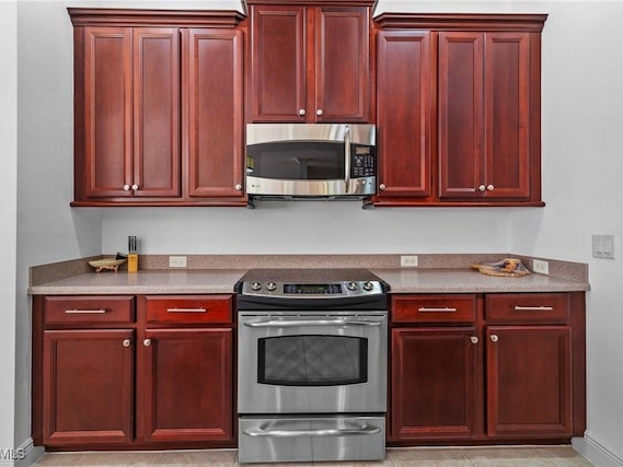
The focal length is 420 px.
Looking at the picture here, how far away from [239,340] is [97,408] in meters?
0.83

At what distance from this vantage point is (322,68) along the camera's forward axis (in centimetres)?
252

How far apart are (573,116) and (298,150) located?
1.55 m

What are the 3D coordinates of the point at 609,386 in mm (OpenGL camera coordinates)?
(1500, -773, -2144)

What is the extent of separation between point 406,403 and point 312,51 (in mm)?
2082

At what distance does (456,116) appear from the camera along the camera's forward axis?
2.60 m

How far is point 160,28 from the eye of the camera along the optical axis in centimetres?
250

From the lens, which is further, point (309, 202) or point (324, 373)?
point (309, 202)

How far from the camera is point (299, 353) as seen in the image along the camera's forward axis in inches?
85.1

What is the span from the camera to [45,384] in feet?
6.97

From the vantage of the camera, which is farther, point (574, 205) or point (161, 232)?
point (161, 232)

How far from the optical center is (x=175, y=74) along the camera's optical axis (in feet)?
8.22

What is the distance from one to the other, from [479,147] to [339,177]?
0.90 m

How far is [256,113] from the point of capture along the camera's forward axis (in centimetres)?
251

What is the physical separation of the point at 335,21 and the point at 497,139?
1231 millimetres

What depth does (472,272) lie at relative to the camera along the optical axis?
2.77m

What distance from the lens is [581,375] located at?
2.28 metres

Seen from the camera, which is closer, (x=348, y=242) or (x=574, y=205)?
(x=574, y=205)

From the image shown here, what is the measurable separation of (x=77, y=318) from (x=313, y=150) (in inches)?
62.7

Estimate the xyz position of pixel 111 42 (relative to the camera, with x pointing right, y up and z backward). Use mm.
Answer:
(-1213, 1160, -2491)

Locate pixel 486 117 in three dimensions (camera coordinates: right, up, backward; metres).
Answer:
(1.08, 0.72, -2.61)
